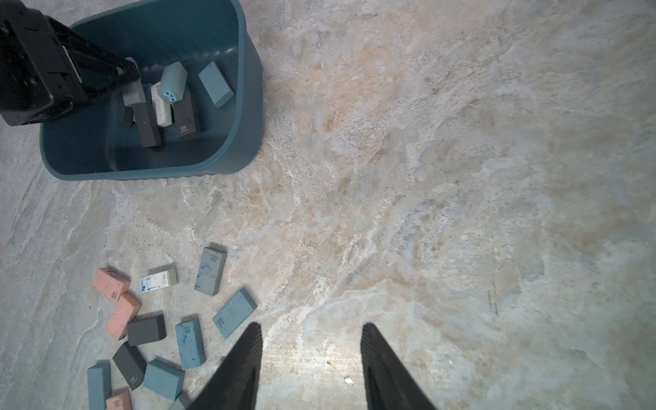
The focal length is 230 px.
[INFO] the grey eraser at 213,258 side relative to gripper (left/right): left
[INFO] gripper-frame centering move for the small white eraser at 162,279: 17.1 centimeters to the left and 9.8 centimeters down
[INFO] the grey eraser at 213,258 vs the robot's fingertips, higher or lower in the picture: higher
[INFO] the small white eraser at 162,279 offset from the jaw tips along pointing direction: 13.4 centimeters
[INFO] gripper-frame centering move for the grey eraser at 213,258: 11.0 centimeters to the left and 7.1 centimeters down
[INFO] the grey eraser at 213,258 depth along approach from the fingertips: 13.5 centimeters
